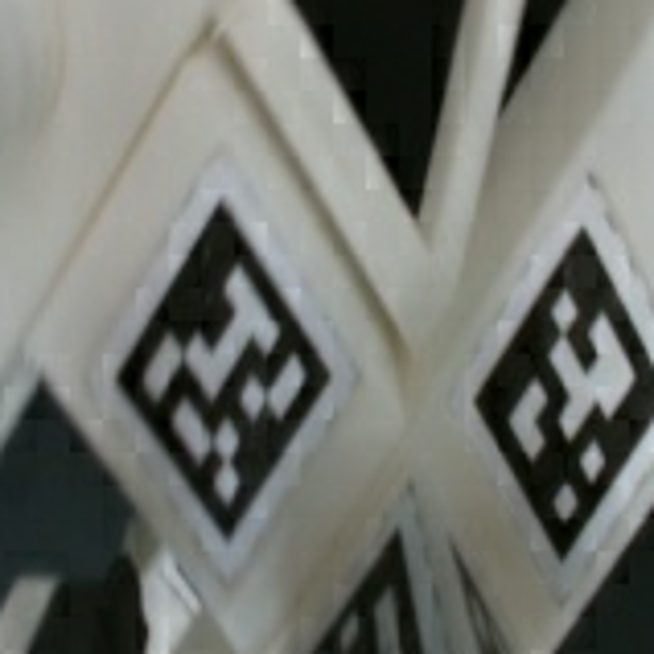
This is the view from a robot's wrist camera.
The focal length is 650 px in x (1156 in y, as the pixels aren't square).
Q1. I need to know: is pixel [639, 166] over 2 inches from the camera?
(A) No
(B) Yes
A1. (B)

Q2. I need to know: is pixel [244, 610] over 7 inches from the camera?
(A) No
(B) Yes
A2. (A)

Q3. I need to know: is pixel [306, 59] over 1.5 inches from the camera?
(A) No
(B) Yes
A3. (B)

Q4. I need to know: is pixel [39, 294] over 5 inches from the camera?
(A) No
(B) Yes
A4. (A)

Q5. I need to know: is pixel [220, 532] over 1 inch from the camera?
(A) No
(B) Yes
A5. (B)

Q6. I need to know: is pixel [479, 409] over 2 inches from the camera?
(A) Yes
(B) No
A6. (A)

